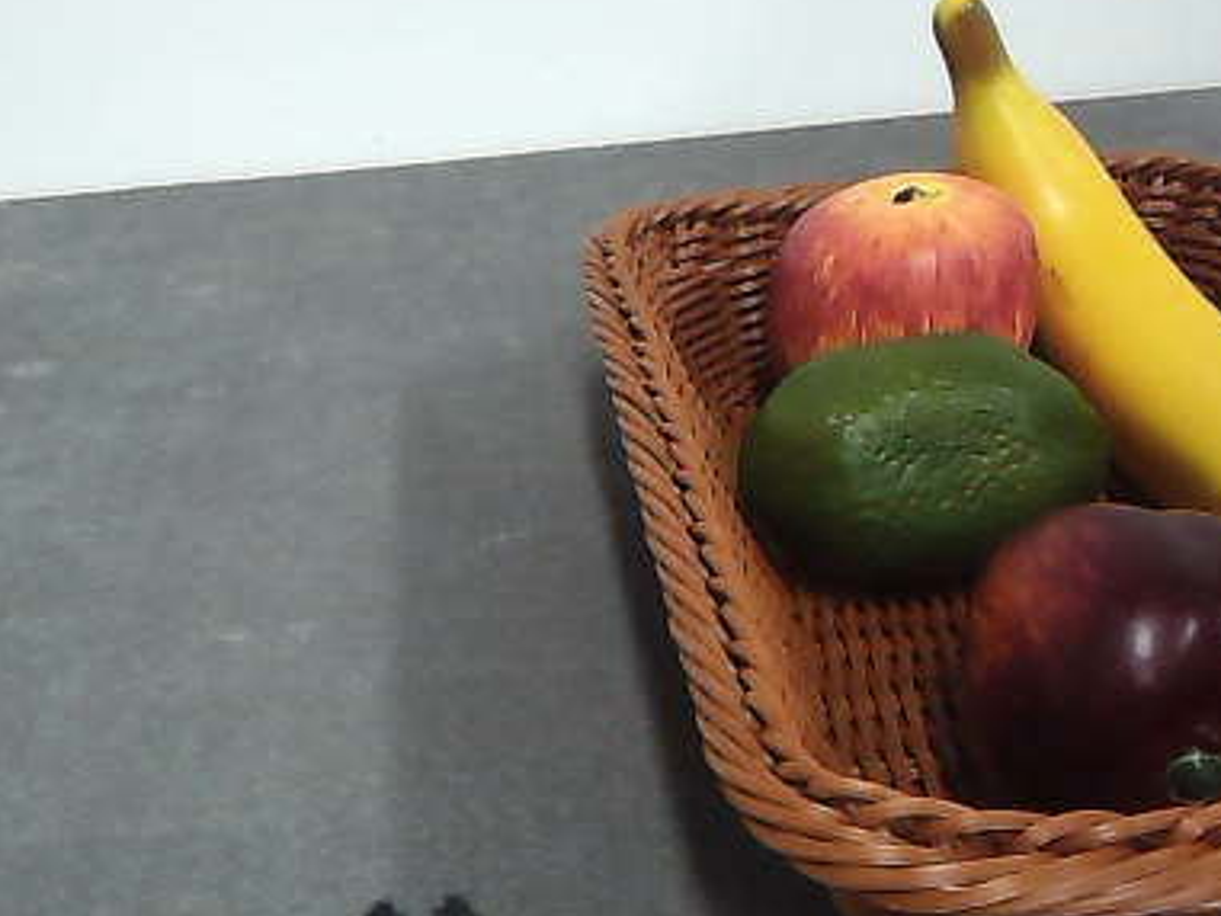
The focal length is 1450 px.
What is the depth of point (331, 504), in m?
0.428
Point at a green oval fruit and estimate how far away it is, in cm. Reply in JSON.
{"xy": [924, 453], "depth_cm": 31.4}
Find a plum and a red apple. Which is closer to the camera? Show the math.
Plum: pixel (1161, 658), depth ≈ 24.6 cm
Red apple: pixel (902, 261), depth ≈ 36.1 cm
Depths: 24.6 < 36.1
Answer: plum
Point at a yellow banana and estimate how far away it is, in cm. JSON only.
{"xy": [1171, 337], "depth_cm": 35.4}
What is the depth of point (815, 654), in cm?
32.4
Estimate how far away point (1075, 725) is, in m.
0.255
